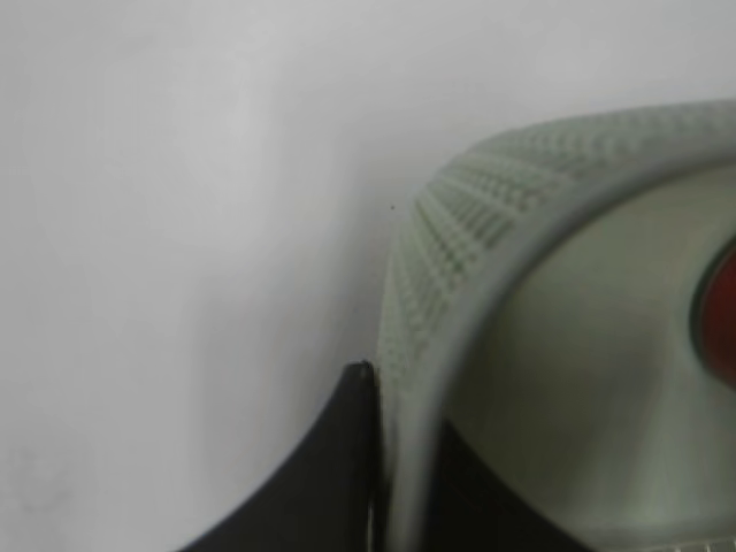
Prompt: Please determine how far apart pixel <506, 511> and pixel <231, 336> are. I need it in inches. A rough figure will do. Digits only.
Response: 6

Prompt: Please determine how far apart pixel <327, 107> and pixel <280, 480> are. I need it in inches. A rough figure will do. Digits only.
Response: 5

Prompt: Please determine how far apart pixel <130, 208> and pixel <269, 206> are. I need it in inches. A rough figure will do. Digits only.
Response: 2

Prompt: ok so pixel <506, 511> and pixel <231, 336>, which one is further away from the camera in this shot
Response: pixel <231, 336>

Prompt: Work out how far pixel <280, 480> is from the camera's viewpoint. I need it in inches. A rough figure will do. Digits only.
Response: 3

